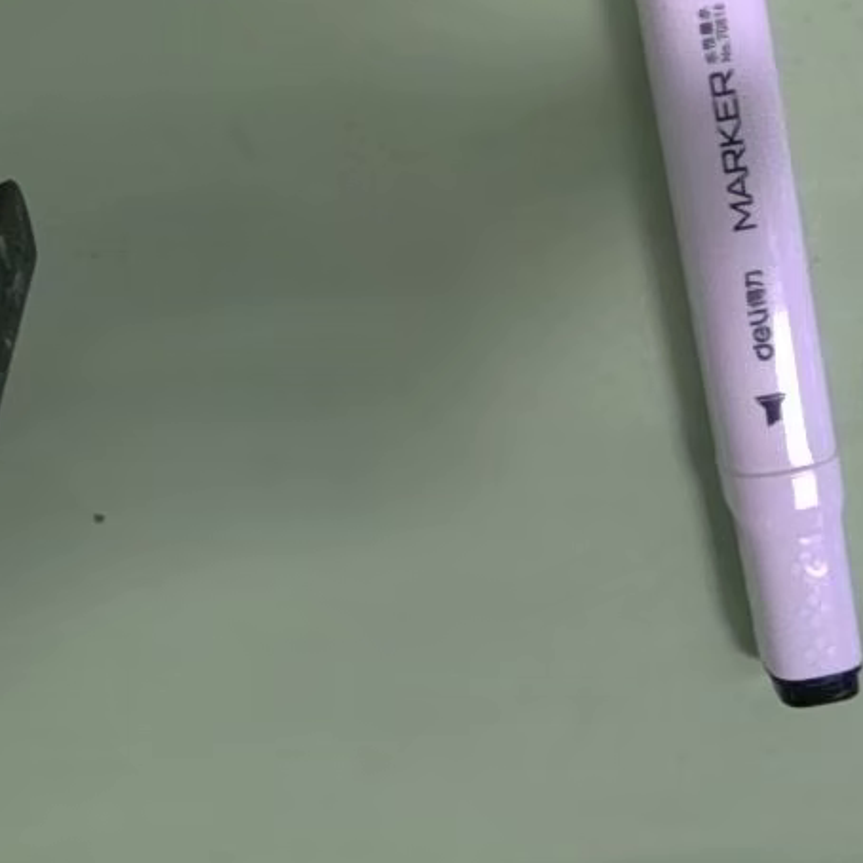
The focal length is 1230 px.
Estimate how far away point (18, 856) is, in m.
0.193
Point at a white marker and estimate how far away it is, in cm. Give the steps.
Position in the image: (728, 139)
Edge pixels: (660, 146), (786, 126)
Apparent size = √((786 − 660)² + (146 − 126)²) = 128 px
True size ≈ 1.6 cm
Distance = focal length × true size ÷ apparent size = 1230 × 1.6 ÷ 128 = 15.4 cm
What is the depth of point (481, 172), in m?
0.175
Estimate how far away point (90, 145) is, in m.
0.176
